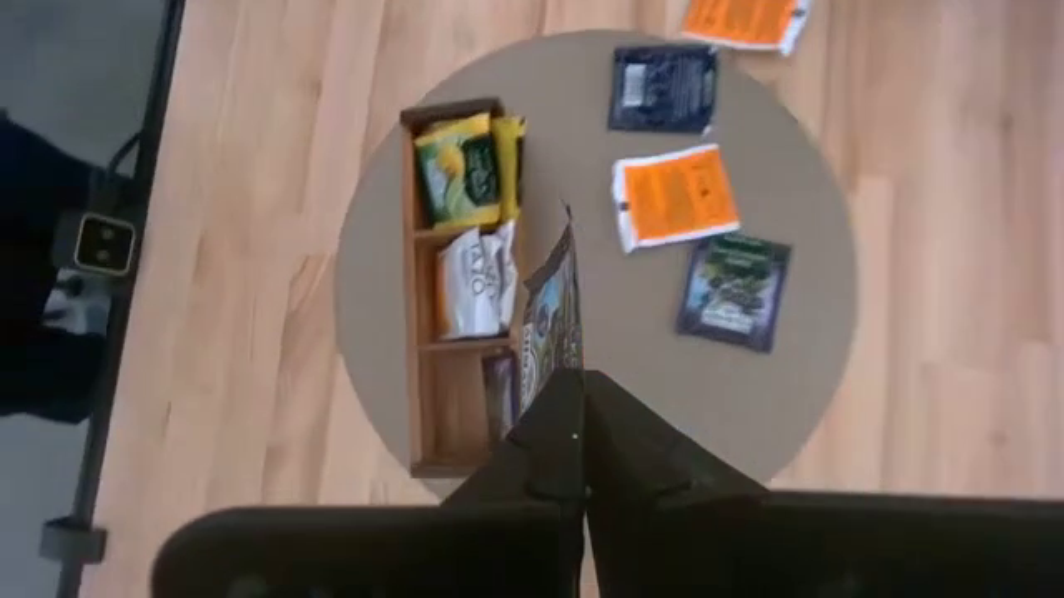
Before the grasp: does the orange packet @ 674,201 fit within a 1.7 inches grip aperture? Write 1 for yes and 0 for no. 0
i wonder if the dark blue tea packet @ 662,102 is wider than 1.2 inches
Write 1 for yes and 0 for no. 1
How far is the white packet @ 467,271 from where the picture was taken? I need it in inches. Approximately 13.5 inches.
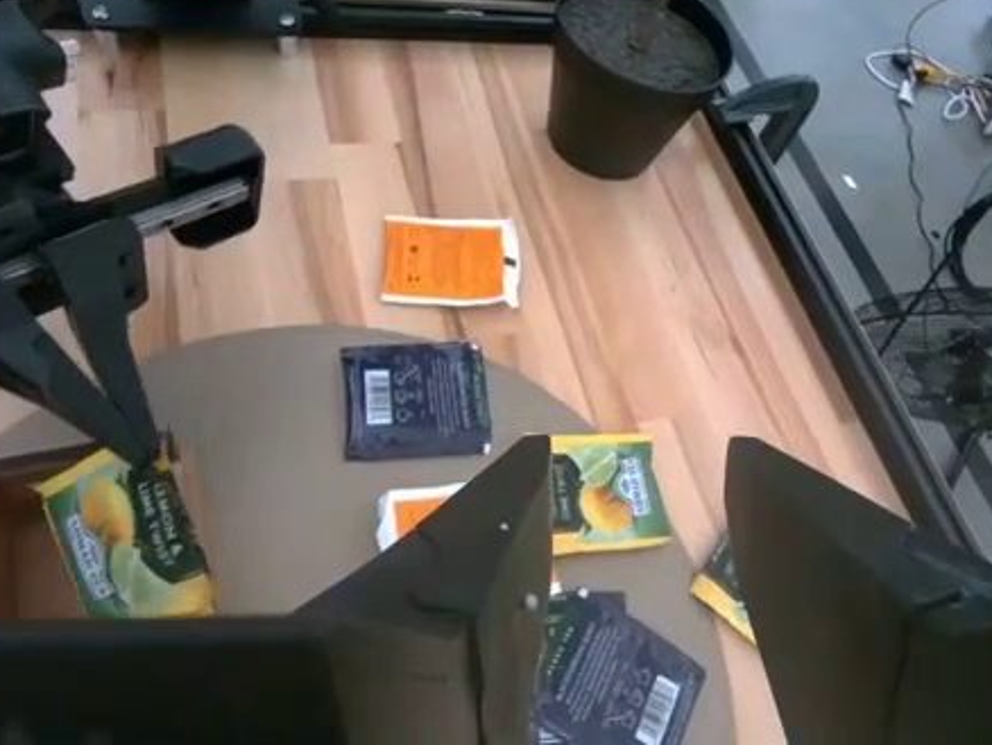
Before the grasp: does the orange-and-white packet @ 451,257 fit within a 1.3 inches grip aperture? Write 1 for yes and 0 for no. 0
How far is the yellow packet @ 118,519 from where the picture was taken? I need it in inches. Approximately 10.4 inches.
